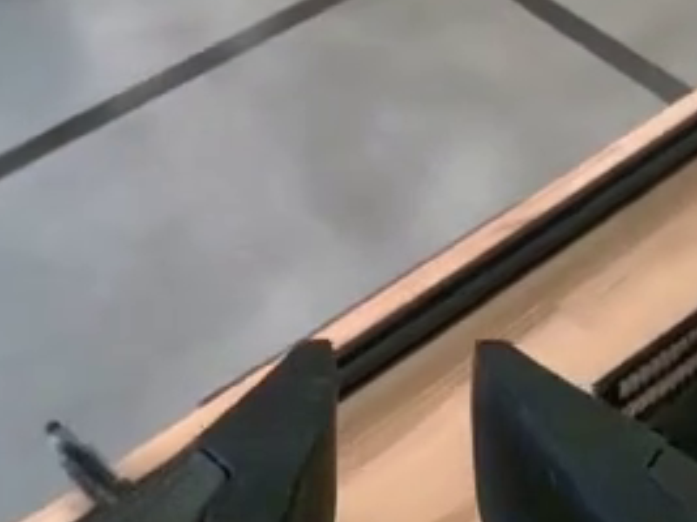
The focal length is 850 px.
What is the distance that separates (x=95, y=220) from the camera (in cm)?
172.0

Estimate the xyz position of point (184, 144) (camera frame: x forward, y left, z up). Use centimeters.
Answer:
(183.1, 35.9, 25.4)

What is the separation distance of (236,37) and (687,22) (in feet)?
3.465

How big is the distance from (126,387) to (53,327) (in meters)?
0.210

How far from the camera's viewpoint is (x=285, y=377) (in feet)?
0.304

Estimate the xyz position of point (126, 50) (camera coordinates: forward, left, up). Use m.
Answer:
(2.052, 0.545, 0.517)

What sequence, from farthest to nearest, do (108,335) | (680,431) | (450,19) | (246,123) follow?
(450,19)
(246,123)
(108,335)
(680,431)

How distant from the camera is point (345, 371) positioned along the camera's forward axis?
0.470 m

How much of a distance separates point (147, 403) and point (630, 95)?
1.166m

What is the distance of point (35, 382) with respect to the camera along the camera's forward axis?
59.02 inches

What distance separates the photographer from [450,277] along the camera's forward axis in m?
0.496

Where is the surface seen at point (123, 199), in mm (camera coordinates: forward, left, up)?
(1749, 467, 129)

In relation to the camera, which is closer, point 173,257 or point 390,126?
point 173,257

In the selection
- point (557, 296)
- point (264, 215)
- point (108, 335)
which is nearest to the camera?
point (557, 296)

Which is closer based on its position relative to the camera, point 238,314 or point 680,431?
point 680,431

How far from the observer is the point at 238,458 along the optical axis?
0.237 feet

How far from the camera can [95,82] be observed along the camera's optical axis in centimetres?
199.2

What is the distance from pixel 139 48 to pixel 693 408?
6.072 feet

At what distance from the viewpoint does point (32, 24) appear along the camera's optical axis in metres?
2.158

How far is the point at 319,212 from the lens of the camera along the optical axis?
1.677 metres

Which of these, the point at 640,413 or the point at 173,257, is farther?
the point at 173,257

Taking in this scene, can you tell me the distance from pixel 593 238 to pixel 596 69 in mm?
1445

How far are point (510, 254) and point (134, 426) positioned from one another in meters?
1.066
